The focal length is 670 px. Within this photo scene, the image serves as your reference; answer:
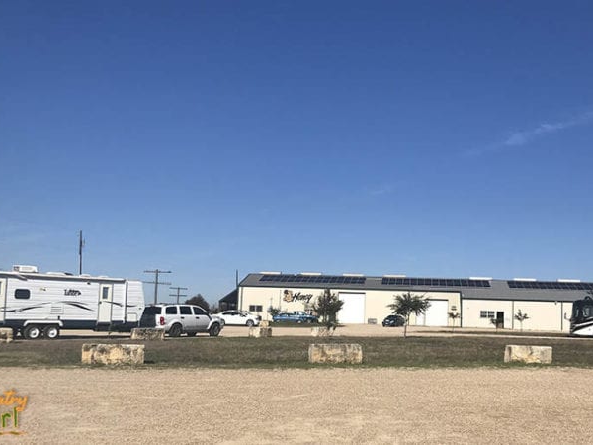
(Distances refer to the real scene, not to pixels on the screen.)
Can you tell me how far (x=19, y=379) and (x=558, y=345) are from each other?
23733 mm

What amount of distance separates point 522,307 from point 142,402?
63.3 meters

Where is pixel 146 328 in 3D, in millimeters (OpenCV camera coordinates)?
(-6854, 4899, 31443)

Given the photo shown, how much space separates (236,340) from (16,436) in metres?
21.2

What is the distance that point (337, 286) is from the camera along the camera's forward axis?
249 ft

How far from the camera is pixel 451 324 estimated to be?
69.8 metres

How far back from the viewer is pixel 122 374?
15345 mm

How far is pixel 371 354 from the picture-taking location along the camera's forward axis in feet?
71.6

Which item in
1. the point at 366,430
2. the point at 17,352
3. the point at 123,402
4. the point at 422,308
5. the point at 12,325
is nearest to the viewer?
the point at 366,430

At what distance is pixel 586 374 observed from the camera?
52.6 feet

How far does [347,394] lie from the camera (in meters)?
12.3

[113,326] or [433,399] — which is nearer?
[433,399]

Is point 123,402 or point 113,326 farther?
point 113,326

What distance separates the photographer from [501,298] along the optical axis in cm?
7020

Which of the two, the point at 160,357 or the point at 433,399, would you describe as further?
the point at 160,357

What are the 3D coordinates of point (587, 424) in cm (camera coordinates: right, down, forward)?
(421, 293, 936)

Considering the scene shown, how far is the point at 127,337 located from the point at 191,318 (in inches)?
122

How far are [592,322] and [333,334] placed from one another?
16189 millimetres

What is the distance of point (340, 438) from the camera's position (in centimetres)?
853

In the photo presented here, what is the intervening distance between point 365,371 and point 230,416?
671 centimetres

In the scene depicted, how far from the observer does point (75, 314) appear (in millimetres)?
33591

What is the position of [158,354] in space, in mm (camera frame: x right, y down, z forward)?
(-4203, 4052, 20915)

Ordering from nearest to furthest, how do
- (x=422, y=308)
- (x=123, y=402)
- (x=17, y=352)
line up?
(x=123, y=402) < (x=17, y=352) < (x=422, y=308)
